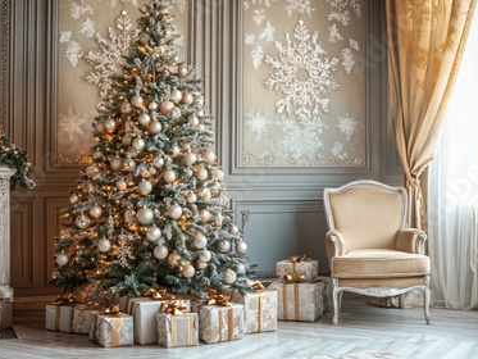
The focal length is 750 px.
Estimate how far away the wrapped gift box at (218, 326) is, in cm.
464.8
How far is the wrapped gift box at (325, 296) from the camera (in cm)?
566.4
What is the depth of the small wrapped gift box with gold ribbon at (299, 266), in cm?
549.6
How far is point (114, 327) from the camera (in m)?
4.520
